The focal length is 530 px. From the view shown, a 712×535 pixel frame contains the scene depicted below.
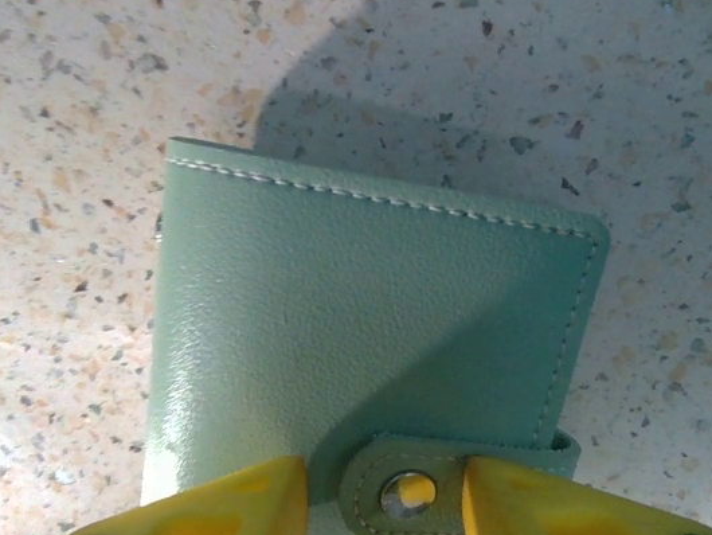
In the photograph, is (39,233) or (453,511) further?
(39,233)

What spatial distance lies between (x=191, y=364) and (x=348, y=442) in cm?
3.0

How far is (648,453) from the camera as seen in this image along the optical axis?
0.105m

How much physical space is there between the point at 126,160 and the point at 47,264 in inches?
1.15

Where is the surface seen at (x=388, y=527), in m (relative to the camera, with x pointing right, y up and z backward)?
(0.006, -0.045, -0.090)

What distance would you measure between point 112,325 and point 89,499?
0.045 metres

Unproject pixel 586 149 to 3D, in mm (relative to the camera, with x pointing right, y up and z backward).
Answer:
(42, 21, -95)

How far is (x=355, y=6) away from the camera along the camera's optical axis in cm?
9.5

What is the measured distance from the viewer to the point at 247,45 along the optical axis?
9.9 centimetres

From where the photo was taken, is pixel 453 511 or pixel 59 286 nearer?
pixel 453 511

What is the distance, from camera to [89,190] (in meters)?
0.108

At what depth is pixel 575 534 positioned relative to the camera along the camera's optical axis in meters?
0.069

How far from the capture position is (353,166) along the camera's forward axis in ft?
0.331

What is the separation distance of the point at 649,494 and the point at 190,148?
113 millimetres

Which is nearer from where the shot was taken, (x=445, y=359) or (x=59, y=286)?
(x=445, y=359)

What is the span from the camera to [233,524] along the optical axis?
69 mm

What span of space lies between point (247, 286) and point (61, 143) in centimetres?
5.4

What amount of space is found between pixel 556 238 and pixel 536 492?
38 mm

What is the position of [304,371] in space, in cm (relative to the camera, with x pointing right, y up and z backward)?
(-0.9, -1.7, -8.8)

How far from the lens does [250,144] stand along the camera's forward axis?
0.102m

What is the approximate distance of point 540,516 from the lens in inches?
2.63
